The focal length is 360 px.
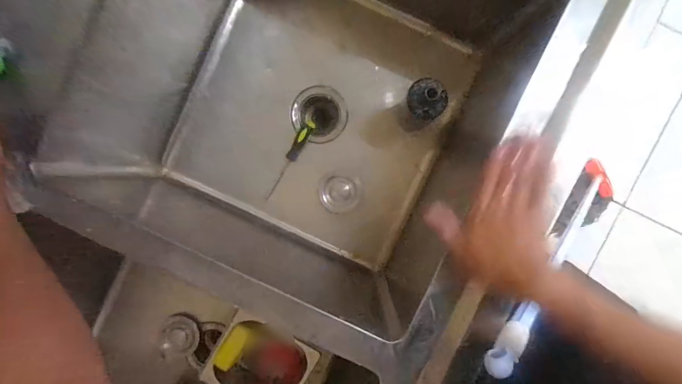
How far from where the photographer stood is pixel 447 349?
42.5 cm

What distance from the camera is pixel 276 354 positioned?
70.5 cm

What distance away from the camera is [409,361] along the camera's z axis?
1.410 feet

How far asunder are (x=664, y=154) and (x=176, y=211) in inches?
78.12

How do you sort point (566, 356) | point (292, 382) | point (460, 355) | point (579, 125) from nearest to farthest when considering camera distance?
1. point (566, 356)
2. point (460, 355)
3. point (292, 382)
4. point (579, 125)

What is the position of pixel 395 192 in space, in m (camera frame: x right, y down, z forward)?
(0.113, 0.001, 0.729)

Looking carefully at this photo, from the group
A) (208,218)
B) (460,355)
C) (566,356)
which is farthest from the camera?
(208,218)

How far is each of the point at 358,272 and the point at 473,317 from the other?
315 millimetres

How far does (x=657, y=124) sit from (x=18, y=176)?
1.879 meters

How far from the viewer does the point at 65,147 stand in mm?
513

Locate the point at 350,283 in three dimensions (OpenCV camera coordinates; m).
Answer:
(0.019, 0.183, 0.714)

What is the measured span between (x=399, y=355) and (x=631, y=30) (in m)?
1.601

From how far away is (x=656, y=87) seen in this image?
135.5cm

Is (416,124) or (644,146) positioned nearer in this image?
(416,124)

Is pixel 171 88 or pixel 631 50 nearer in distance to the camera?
pixel 171 88

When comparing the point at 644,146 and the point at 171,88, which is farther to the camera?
the point at 644,146

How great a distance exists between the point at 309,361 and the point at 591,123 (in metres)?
1.524

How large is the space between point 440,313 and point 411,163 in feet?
1.214

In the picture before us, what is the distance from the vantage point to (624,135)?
146.1 centimetres

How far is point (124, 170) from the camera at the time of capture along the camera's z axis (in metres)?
0.635

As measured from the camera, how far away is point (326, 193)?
717mm

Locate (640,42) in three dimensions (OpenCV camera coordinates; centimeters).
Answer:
(113.5, -56.5, 134.7)

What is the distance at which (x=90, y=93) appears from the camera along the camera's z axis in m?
0.577
